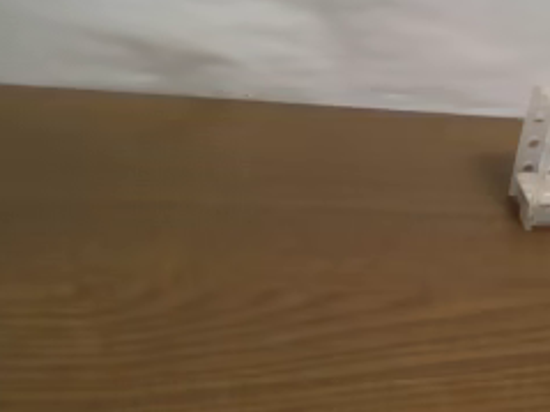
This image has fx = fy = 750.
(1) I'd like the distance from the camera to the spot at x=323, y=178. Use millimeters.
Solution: 524 mm
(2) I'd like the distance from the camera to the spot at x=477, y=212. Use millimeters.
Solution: 490 mm
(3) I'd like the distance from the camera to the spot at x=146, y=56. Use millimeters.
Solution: 628 mm
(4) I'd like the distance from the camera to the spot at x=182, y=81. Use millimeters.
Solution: 638 mm
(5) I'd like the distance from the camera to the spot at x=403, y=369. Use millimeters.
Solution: 359 mm
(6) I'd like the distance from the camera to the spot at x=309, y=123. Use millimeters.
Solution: 604 mm
